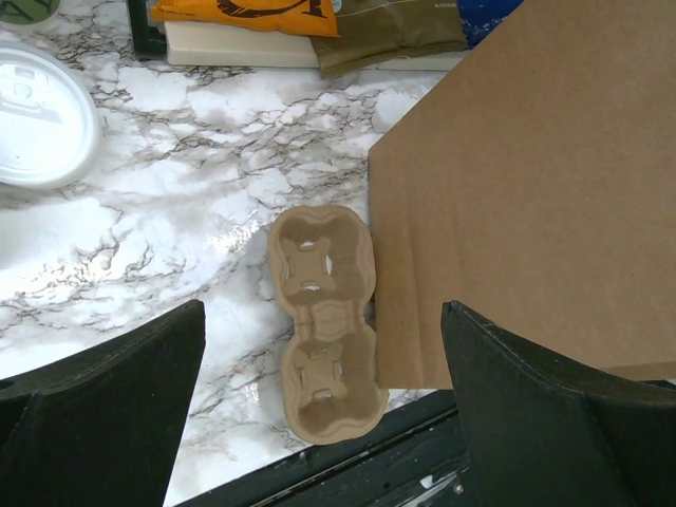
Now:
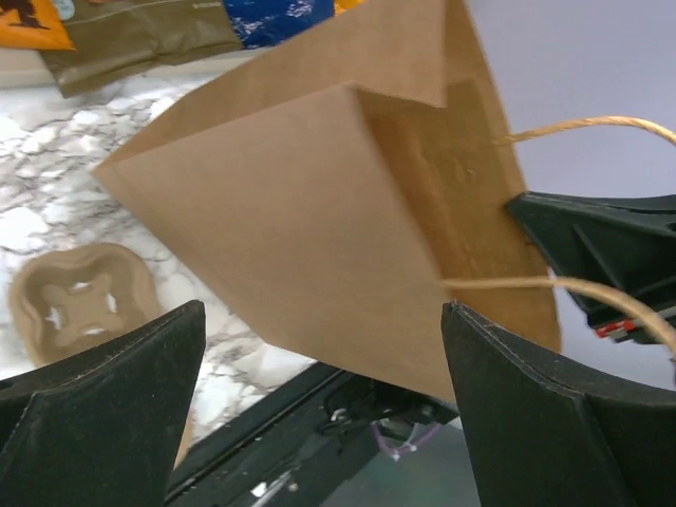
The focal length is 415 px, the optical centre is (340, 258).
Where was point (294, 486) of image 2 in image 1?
[459, 488]
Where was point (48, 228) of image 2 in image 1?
[290, 189]
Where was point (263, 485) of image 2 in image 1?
[430, 478]
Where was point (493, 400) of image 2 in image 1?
on the gripper
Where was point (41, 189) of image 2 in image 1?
[289, 155]
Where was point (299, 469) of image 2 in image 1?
[465, 472]
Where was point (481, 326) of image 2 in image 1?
on the gripper
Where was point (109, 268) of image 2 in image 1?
[335, 231]
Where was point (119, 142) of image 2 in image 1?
[350, 123]
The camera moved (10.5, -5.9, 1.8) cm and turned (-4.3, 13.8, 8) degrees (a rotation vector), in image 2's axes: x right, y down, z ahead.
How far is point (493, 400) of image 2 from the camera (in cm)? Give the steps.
In image 1: it moves with the camera, so can't triangulate
Estimated depth: about 9.9 cm
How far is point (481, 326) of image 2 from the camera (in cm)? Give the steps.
In image 1: it moves with the camera, so can't triangulate
Estimated depth: about 11.4 cm
